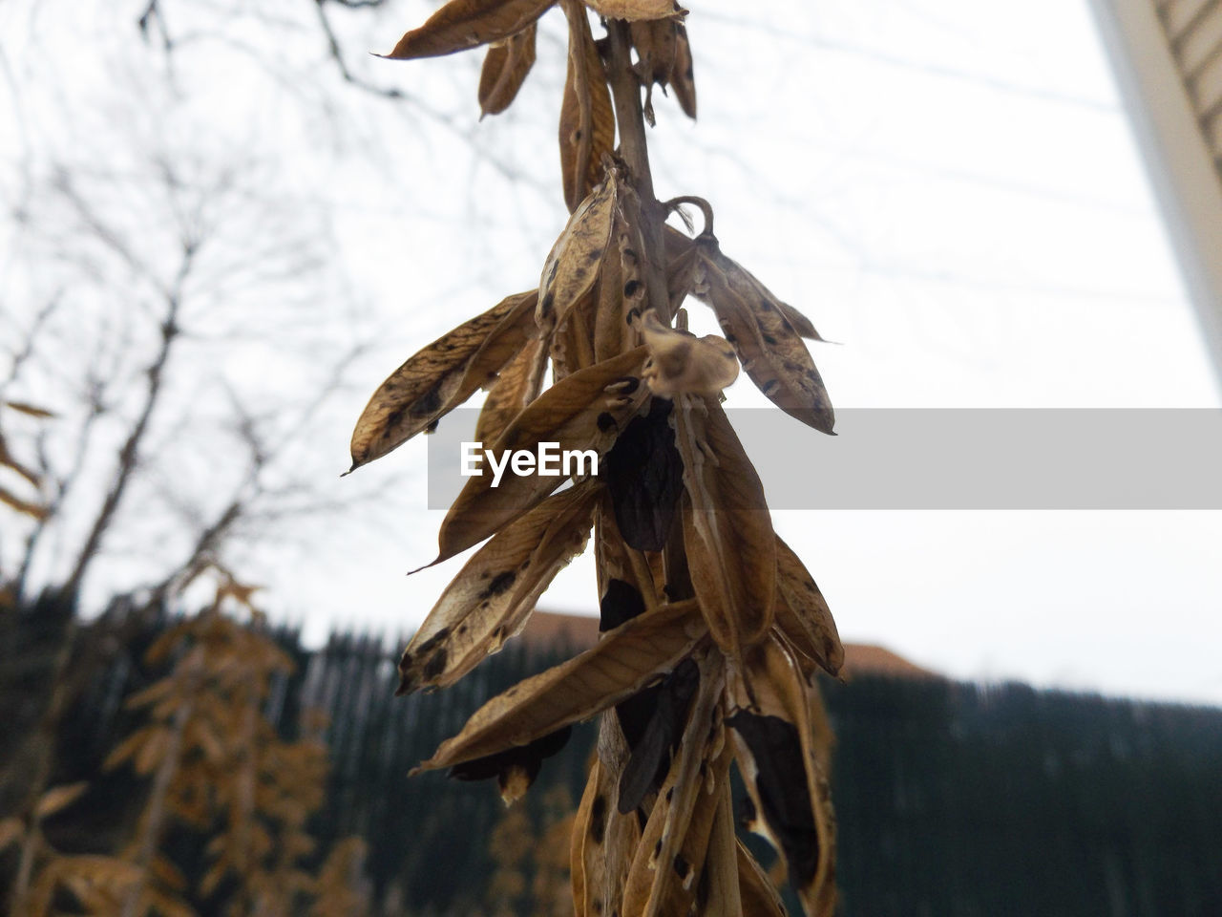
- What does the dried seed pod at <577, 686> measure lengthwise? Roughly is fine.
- 5 centimetres
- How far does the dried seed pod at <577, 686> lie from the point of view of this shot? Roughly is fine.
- 14 centimetres
